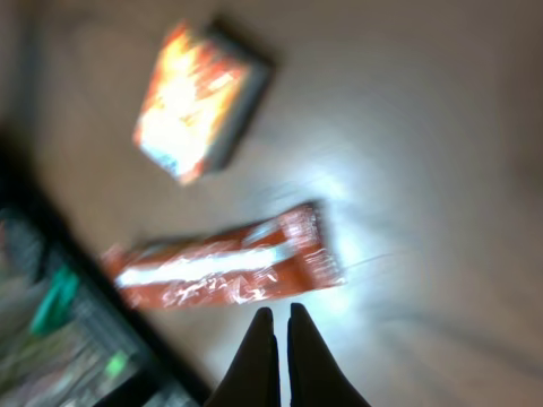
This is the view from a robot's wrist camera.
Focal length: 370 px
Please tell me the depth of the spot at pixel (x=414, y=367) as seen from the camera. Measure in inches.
7.7 inches
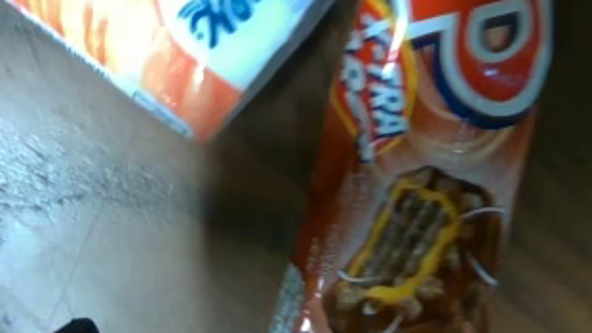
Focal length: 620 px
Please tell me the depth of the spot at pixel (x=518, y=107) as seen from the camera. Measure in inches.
4.4 inches
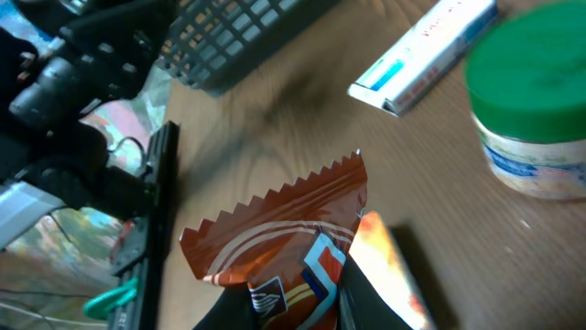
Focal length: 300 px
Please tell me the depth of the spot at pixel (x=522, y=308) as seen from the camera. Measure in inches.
5.9 inches
